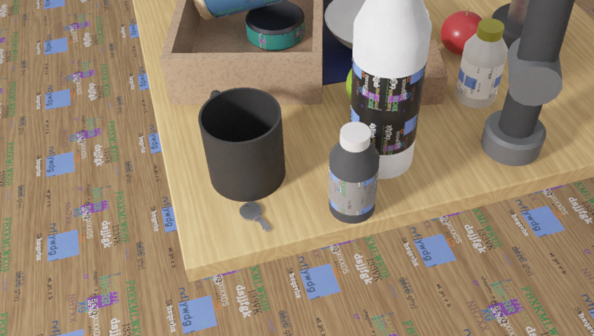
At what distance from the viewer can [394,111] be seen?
0.640m

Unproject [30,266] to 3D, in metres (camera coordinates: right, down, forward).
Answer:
(-0.723, 0.267, 1.668)

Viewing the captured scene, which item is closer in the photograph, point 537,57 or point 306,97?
point 537,57

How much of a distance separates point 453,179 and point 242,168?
0.246 meters

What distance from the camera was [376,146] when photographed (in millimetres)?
680

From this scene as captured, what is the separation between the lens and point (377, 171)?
633mm

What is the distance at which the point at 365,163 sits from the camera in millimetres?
614

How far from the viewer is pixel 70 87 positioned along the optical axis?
217.9 cm

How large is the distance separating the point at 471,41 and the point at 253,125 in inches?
11.18

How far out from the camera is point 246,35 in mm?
909

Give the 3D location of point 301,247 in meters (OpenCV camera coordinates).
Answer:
(0.005, 0.087, 0.674)

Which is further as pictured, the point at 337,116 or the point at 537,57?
the point at 337,116

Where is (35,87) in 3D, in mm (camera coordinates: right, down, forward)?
(-930, -285, 2183)

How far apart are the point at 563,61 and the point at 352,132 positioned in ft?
1.349

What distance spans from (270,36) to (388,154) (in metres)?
0.277

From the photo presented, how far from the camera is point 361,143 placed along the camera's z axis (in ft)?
1.969

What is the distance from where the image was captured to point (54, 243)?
171.8 centimetres

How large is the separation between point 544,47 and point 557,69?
0.095 feet

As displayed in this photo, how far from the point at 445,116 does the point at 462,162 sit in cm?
8.0

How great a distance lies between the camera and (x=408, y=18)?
570 millimetres
